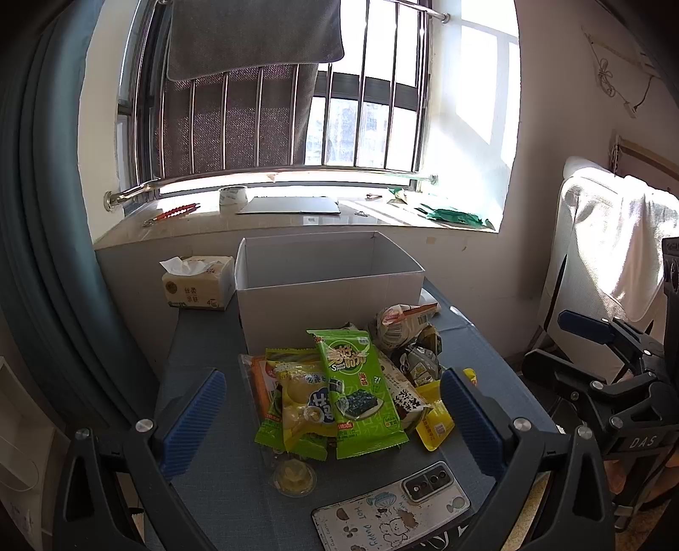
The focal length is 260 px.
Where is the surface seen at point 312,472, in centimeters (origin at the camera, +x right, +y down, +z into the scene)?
(-2.5, 19.8, 23.8)

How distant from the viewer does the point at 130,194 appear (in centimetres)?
62.7

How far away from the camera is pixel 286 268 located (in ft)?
1.763

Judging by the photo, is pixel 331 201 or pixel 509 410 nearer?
pixel 509 410

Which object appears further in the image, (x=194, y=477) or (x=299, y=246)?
(x=299, y=246)

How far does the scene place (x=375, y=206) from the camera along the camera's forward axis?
781 millimetres

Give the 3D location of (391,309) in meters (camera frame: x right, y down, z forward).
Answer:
(0.070, 0.020, 0.317)

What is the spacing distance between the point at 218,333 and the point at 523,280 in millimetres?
1076

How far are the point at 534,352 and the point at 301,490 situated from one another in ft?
0.824

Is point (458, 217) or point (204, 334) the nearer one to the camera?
point (204, 334)

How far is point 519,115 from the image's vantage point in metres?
0.496

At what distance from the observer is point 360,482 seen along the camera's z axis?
23.2 cm

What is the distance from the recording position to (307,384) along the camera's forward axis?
0.256 m

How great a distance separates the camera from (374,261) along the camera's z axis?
1.869 ft

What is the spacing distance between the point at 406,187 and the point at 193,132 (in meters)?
0.978

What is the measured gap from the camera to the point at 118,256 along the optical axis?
476 millimetres

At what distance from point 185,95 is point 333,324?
3.201 ft

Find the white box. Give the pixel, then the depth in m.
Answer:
[331, 293], 0.353 m
